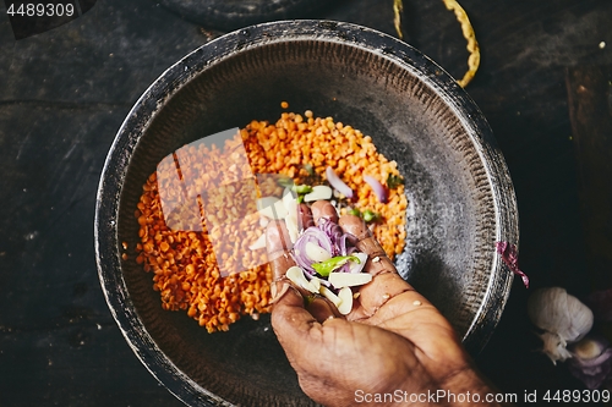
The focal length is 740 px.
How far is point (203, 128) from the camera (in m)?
0.517
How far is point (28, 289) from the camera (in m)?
0.565
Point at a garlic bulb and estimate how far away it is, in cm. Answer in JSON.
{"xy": [558, 320], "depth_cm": 54.8}
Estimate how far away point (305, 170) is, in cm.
53.1
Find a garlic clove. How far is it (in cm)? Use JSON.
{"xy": [349, 279], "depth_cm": 46.9}
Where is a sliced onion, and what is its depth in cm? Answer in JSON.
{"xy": [301, 247], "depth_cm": 48.6}
